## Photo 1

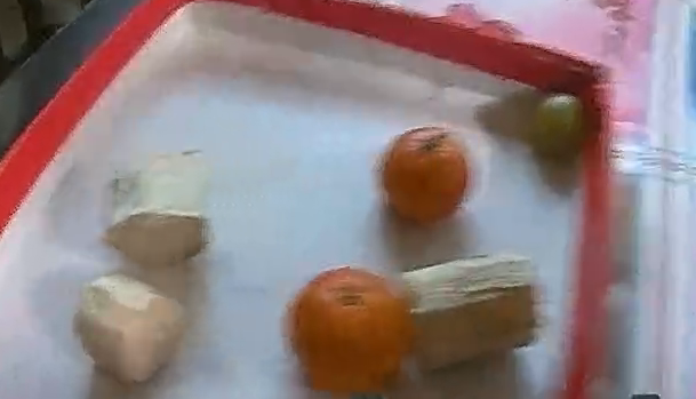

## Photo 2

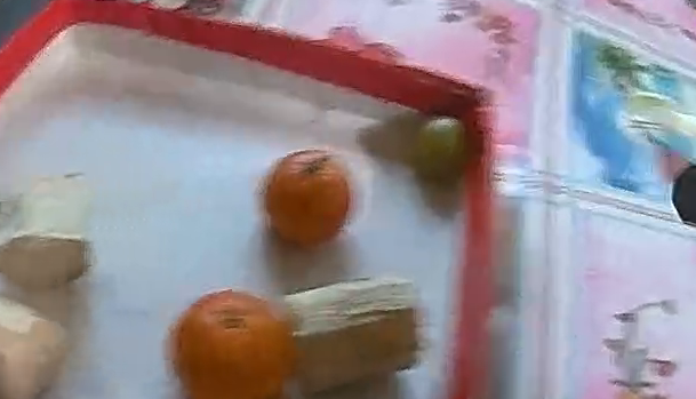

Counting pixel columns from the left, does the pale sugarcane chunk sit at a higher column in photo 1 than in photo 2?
yes
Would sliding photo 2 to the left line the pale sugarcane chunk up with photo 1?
no
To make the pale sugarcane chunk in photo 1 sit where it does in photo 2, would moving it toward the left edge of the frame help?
yes
